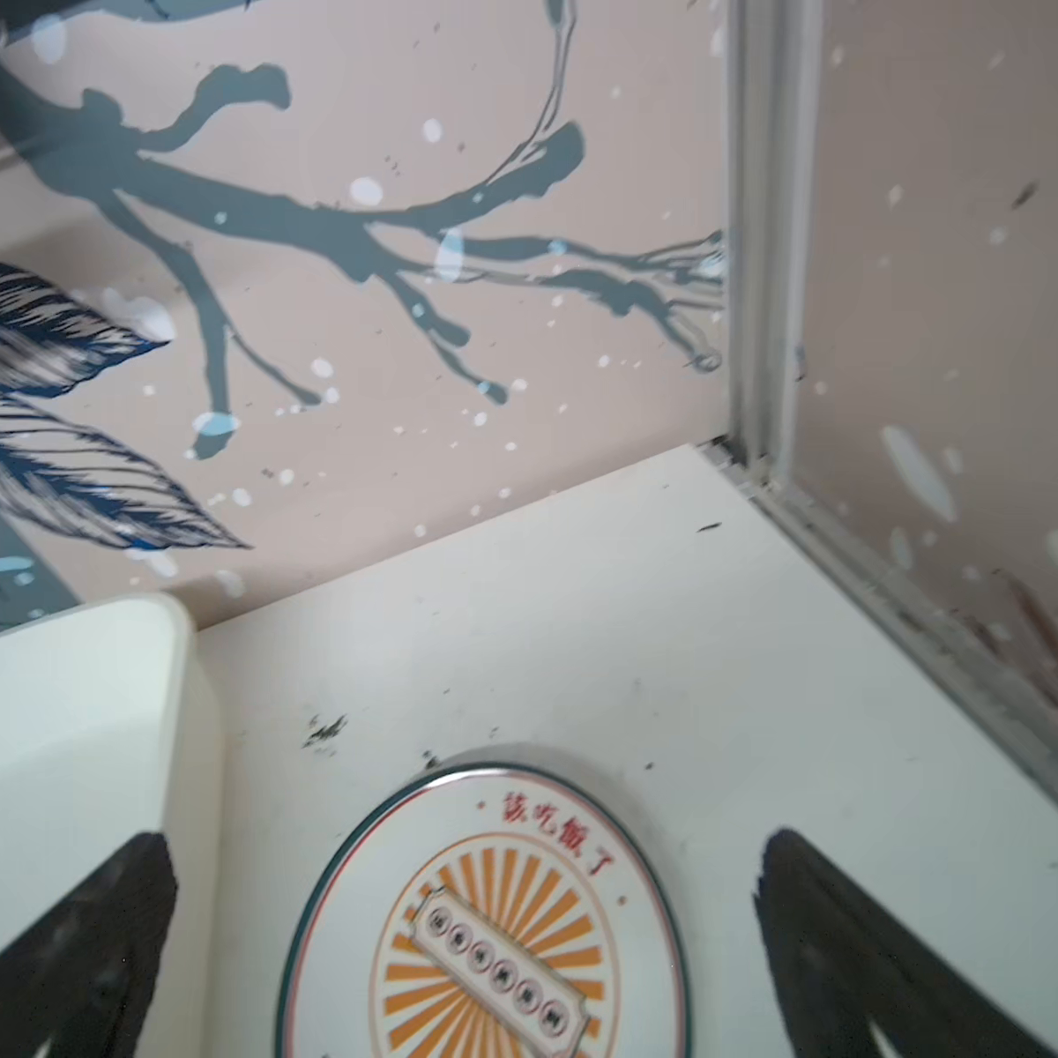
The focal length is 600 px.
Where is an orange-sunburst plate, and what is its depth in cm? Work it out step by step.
Pixel: (493, 944)
Edges: (306, 910), (667, 910)
Size in pixels = 667 - 306 = 361 px
Real size ≈ 17.8 cm
Distance from the camera = focal length × real size / size in pixels = 600 × 17.8 / 361 = 29.6 cm
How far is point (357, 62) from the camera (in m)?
0.337
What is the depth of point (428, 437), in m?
0.473
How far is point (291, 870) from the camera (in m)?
0.327
